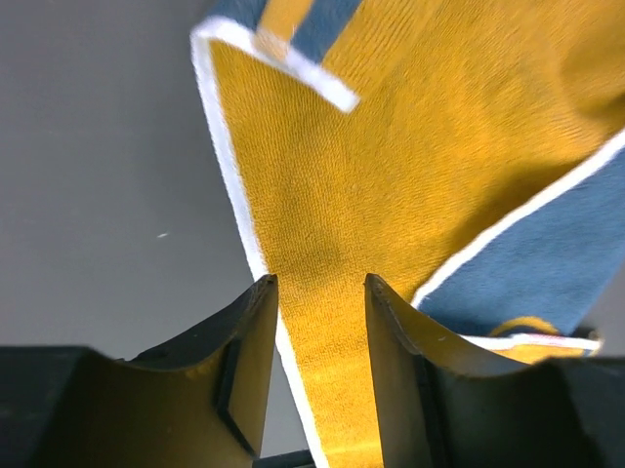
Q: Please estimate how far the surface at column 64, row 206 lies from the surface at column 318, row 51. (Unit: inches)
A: About 4.3 inches apart.
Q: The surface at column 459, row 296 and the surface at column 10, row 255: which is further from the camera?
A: The surface at column 459, row 296 lies farther out.
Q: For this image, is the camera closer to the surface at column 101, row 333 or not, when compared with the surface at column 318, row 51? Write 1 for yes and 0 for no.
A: 0
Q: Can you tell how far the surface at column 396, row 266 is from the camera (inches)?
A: Roughly 7.0 inches.
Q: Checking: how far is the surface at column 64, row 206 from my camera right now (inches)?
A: The camera is 5.5 inches from the surface at column 64, row 206.
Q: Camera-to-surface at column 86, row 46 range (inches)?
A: The camera is 4.8 inches from the surface at column 86, row 46.
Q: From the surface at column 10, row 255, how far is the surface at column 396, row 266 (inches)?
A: It comes to 6.2 inches.
